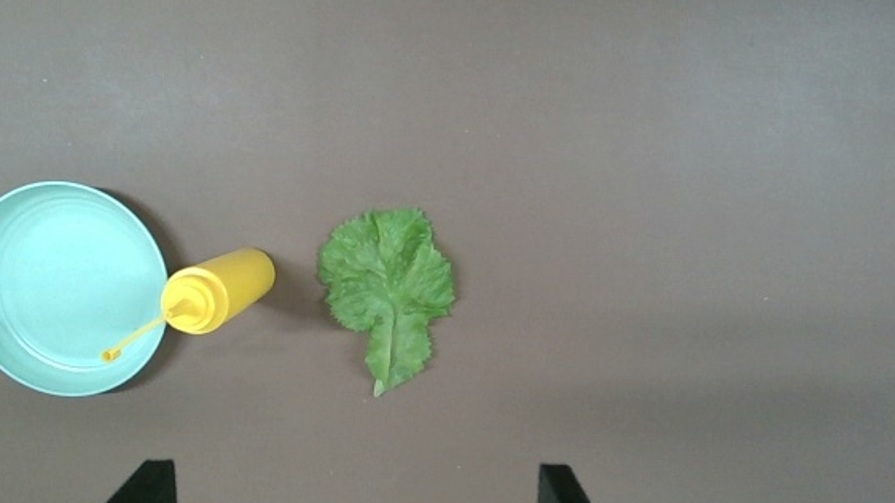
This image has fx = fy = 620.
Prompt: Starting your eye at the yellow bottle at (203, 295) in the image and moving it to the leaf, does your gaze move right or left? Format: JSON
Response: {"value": "right"}

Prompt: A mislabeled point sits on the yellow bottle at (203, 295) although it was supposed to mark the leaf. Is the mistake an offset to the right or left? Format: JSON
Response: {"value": "left"}

